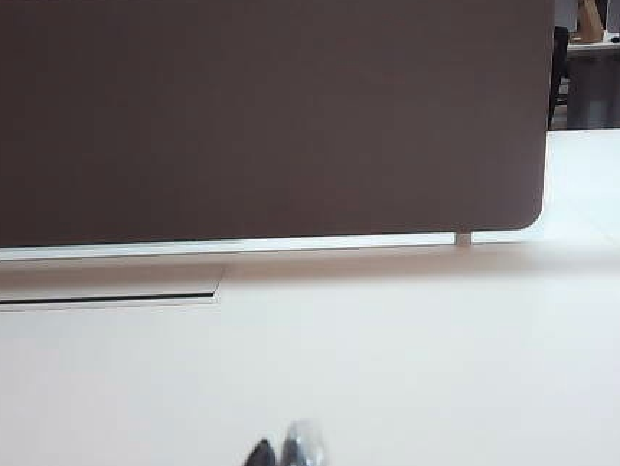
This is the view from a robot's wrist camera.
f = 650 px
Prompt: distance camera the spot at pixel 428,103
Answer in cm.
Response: Roughly 81 centimetres.

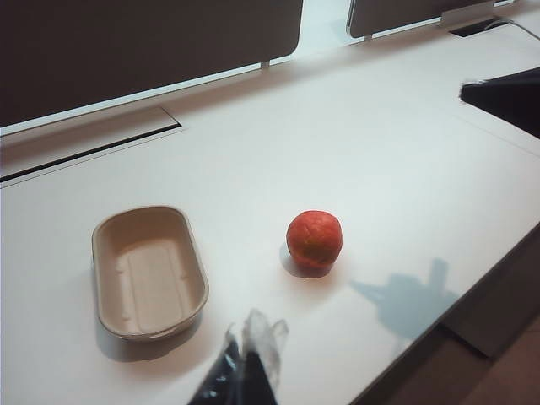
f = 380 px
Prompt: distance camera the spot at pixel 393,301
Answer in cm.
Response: Roughly 48 centimetres.

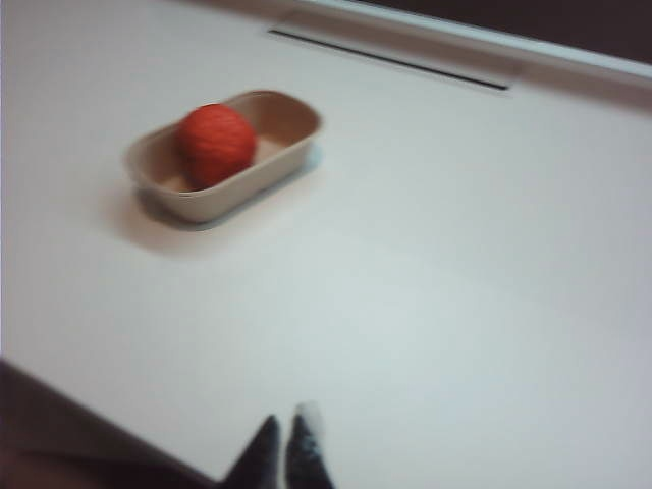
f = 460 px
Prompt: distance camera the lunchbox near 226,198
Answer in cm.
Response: Roughly 41 centimetres.

